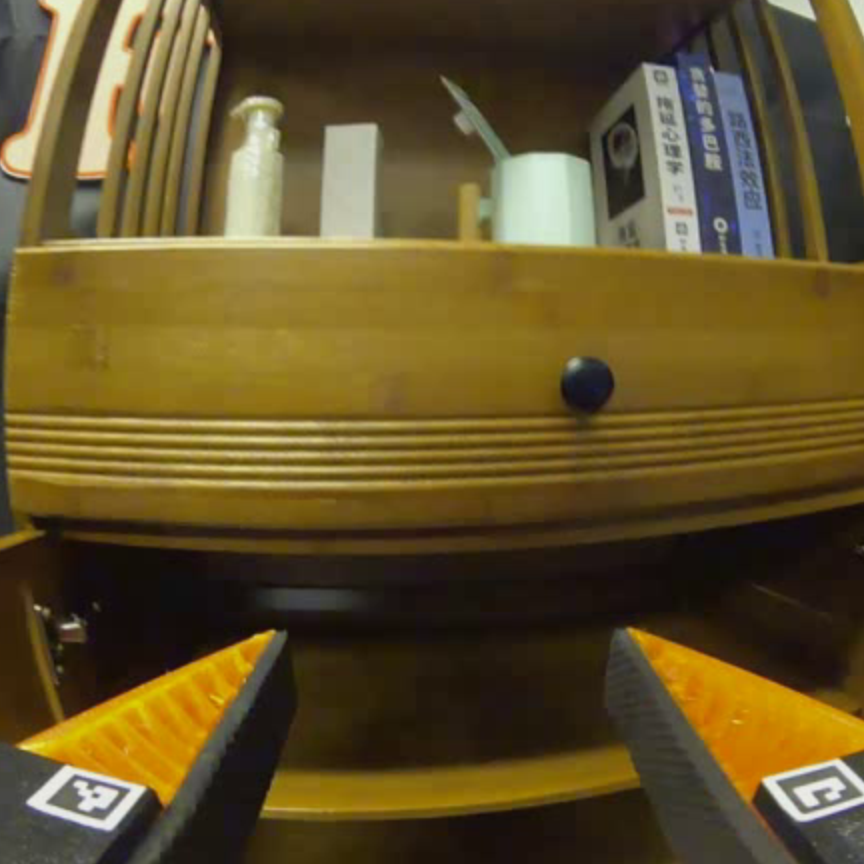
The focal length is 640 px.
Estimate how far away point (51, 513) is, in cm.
25.7
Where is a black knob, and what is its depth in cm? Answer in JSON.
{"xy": [585, 373], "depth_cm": 28.6}
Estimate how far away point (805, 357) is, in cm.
31.8
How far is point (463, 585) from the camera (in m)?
0.622
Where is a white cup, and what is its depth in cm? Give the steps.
Location: (541, 183)
Edges: (487, 199), (593, 199)
Span in the image = 593 - 487 = 106 px
True span: about 7.9 cm
Distance from the camera = focal length * true span / span in the image = 640 * 7.9 / 106 = 47.7 cm
